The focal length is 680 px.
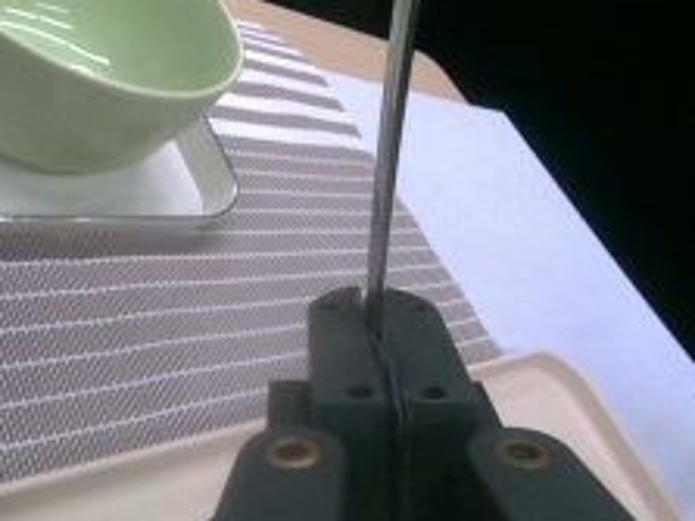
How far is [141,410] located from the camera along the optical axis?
8.47 inches

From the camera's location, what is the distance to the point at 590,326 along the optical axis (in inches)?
18.64

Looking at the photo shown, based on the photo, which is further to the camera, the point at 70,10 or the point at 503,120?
the point at 503,120

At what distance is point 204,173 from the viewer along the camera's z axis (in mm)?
303

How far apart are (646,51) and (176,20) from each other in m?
1.184

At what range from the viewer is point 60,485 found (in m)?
0.176

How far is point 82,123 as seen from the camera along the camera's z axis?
0.696 feet

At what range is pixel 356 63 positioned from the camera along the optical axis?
1.836 feet

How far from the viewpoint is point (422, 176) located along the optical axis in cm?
45.8

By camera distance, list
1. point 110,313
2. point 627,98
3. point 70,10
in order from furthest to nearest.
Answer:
point 627,98 → point 70,10 → point 110,313

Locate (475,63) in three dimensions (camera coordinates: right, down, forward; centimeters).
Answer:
(26.3, -40.7, 145.4)

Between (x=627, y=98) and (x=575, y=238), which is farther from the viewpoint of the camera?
(x=627, y=98)

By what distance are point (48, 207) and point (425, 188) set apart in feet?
0.860

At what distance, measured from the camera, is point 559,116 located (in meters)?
1.371

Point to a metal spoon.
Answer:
[397,116]

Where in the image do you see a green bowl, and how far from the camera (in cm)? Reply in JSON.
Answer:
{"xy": [63, 35], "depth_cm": 28.3}

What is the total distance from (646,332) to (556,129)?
927 mm

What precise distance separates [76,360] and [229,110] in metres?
0.189

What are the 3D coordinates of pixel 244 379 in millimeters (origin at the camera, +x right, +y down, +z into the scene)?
(-39, 45, 251)
